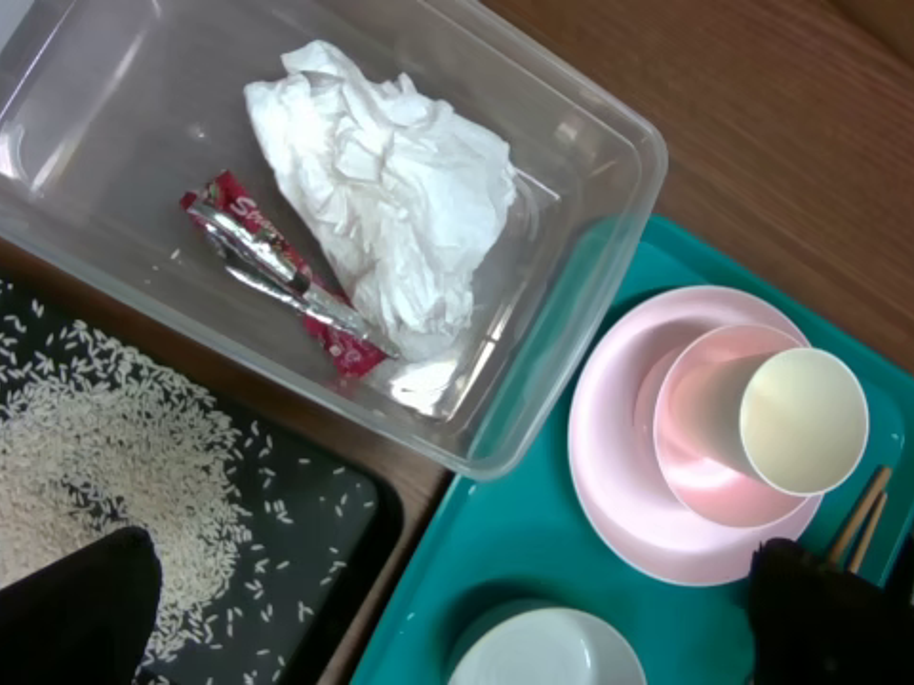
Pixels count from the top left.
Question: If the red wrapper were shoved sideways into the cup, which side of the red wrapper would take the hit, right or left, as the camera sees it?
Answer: Right.

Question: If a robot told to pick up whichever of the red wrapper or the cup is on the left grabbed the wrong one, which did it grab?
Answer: The cup.

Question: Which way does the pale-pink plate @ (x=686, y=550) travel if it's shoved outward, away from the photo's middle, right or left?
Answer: Right.

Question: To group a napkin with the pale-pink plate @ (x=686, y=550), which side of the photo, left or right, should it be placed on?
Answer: Right.

